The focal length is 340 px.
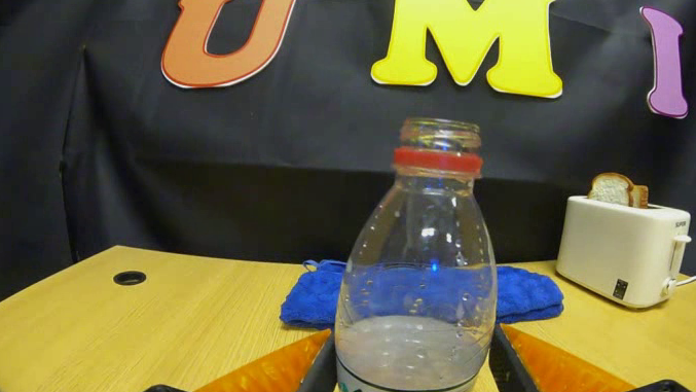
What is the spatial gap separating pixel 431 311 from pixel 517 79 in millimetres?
514

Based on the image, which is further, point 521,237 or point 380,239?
point 521,237

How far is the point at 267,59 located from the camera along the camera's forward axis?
1.662ft

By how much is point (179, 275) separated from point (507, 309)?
0.45 metres

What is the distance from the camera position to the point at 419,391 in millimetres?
94

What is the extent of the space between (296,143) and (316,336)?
41.0cm

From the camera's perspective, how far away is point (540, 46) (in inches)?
17.52

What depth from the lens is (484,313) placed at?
10.0cm

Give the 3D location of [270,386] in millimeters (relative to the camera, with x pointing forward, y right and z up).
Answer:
(97, -32, -76)

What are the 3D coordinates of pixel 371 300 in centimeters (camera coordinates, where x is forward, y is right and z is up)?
(10.5, 0.7, -4.0)

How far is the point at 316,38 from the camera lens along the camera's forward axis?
50.2cm

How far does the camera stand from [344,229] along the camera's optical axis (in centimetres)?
52.4

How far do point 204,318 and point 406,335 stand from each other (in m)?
0.31

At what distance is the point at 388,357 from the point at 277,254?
46.8cm

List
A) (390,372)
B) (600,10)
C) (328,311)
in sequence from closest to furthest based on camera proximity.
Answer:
1. (390,372)
2. (328,311)
3. (600,10)

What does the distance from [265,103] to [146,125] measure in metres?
0.24

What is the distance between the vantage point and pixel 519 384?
84mm

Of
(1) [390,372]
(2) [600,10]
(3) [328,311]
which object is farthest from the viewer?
(2) [600,10]

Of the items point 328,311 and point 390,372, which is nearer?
point 390,372

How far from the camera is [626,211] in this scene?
1.028 feet

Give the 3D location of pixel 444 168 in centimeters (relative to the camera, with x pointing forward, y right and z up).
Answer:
(10.3, 3.2, 1.0)

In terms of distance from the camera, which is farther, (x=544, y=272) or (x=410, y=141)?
(x=544, y=272)

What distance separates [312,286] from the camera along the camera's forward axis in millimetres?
403
